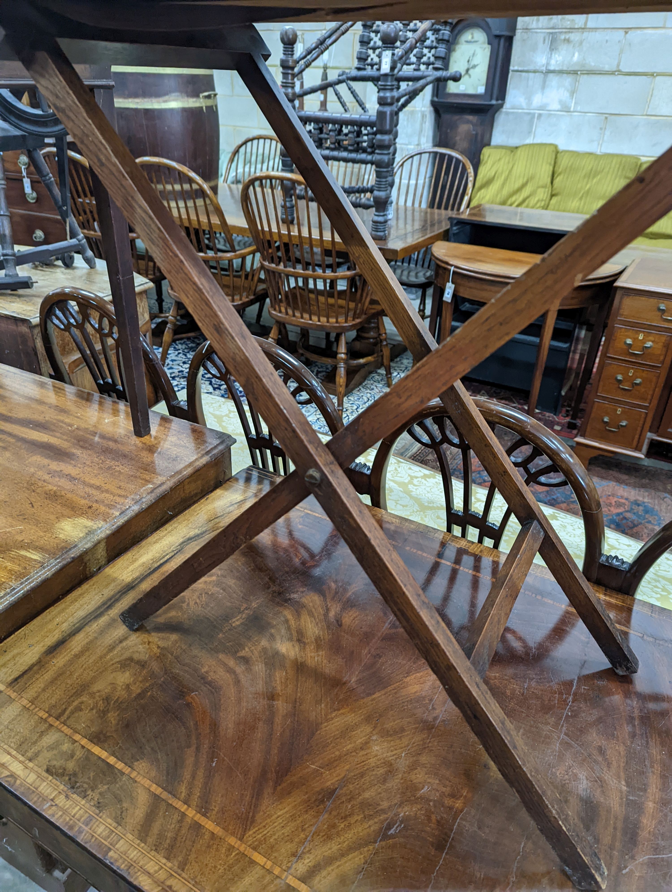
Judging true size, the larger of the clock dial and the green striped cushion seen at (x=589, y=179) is the green striped cushion.
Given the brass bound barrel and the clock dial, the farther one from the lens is the clock dial.
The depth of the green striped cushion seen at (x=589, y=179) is 14.7 ft.
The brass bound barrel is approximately 2.3 ft in width.
